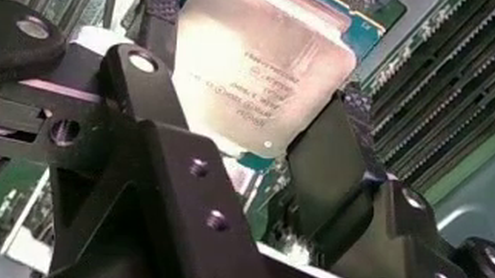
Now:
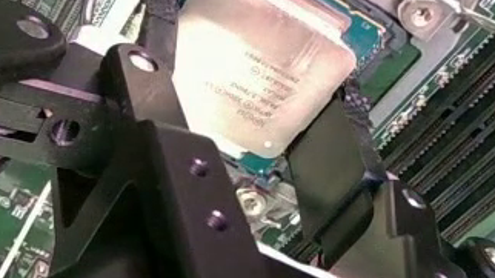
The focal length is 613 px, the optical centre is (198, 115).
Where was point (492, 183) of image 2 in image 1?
[469, 129]
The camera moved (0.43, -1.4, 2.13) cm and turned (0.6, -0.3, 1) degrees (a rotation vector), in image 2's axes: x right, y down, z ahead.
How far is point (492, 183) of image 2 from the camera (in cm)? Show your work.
In image 1: (469, 129)
Lens distortion: small
Corrected for the turn = (469, 129) rotated by (-0.6, 0.3, -1) degrees = (473, 131)
Parallax in y = 131 - 183 = -52 px
Pixels from centre = 131 - 115 = 16 px
Depth = (focal length * move down - pixels from centre * move ahead) / parallax = (613 * (-1.4) - 16 * 2.13) / (-52) = (-858.2 - 34.08) / (-52) = -892.28 / (-52) = 17.2 cm
